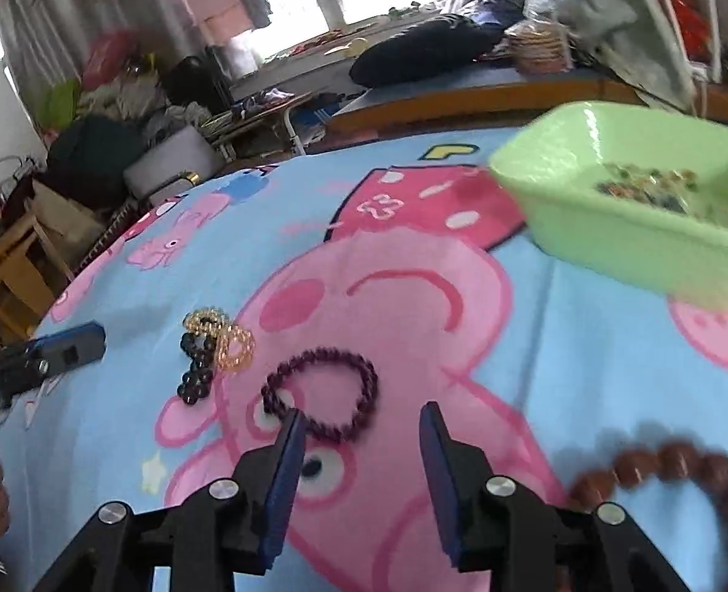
Work out which of point column 583, row 329 and point column 302, row 324 is closer to the camera.
Options: point column 583, row 329 | point column 302, row 324
point column 583, row 329
Distance of point column 182, row 443 from the lens?
Options: 0.18m | 0.07m | 0.11m | 0.29m
0.18m
How far does the camera sit from point column 583, row 557?
Options: 0.06m | 0.10m
0.06m
How much distance separates the camera from point column 662, row 162?
Options: 0.21m | 0.11m
0.21m
Compute the norm of the vector from point column 583, row 329 to point column 583, row 557.
Options: 0.11m | 0.24m | 0.49m | 0.05m
0.11m
Guess how far point column 288, row 316 is from the lens.
Options: 0.47m | 0.11m | 0.23m
0.23m
